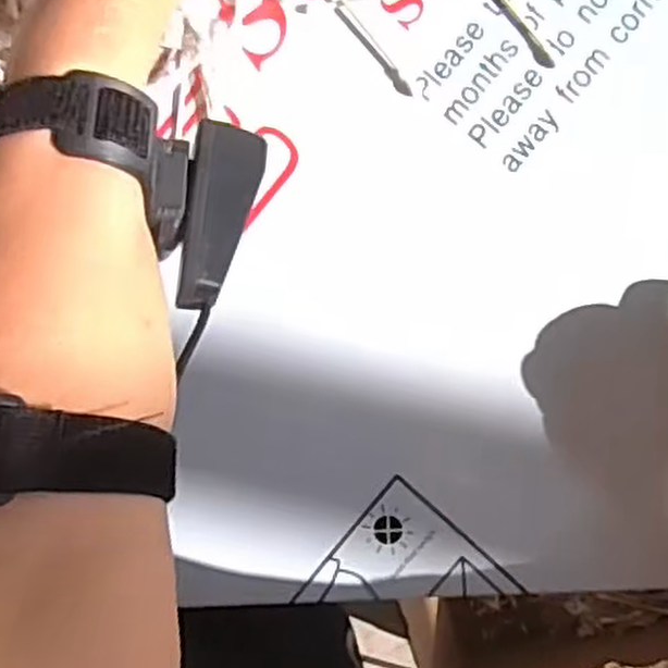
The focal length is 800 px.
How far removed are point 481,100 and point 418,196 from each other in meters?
0.056

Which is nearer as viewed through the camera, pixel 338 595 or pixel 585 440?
pixel 585 440

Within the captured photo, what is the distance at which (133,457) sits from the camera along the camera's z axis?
0.255 meters

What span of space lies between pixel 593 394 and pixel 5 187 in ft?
0.830

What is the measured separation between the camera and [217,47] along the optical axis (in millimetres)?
406

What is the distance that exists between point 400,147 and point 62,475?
0.745 feet

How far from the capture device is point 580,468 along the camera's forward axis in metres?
0.367

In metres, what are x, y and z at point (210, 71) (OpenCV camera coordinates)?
(-0.057, -0.130, 0.407)

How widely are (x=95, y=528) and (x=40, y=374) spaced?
0.044 meters

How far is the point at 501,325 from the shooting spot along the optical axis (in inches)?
14.88

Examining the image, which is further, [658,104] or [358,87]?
[358,87]

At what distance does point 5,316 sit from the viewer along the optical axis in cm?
24.3

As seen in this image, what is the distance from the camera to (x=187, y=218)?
0.311m

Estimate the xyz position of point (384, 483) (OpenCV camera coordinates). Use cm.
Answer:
(2.8, 7.3, 39.7)

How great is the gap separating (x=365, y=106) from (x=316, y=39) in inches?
1.65

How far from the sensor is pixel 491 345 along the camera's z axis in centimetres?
38.0

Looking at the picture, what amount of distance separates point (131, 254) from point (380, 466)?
0.578ft

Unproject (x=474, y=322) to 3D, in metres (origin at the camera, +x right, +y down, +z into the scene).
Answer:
(0.070, -0.006, 0.383)

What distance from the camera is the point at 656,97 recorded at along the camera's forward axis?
34.8cm

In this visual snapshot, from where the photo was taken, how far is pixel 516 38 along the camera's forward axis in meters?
0.367
